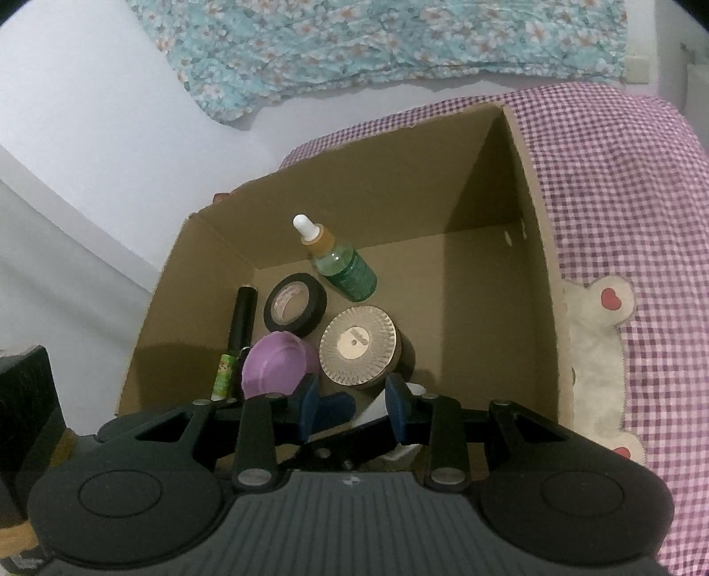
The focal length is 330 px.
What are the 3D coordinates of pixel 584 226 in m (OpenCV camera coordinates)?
(0.186, -0.062, 0.214)

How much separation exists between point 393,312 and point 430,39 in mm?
736

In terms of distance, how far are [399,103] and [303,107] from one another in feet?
0.993

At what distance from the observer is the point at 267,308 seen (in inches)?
12.53

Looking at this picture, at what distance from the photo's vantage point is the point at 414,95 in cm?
77.8

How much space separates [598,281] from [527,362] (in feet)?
0.277

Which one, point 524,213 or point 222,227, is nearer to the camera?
point 524,213

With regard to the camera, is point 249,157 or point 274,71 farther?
point 249,157

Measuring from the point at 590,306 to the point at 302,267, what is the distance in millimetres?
273

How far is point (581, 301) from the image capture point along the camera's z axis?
195 mm

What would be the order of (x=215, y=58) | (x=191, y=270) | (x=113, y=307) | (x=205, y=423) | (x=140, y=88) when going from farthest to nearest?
(x=113, y=307) → (x=215, y=58) → (x=140, y=88) → (x=191, y=270) → (x=205, y=423)

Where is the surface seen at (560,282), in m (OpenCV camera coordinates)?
(0.075, -0.007, 0.102)

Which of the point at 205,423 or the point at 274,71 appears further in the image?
the point at 274,71

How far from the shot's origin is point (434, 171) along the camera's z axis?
0.711ft

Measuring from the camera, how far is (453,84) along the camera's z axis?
2.330ft

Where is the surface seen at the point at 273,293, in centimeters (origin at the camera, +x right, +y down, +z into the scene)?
(-7.9, -0.9, 32.5)

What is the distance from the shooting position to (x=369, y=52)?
668mm

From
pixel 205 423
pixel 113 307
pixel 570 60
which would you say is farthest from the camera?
pixel 113 307

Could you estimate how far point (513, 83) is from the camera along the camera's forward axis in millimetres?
638

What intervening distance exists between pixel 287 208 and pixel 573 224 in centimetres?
24.5

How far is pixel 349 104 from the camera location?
85.7 cm

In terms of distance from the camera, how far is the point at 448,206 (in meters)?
0.244

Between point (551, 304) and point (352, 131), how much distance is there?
0.426m
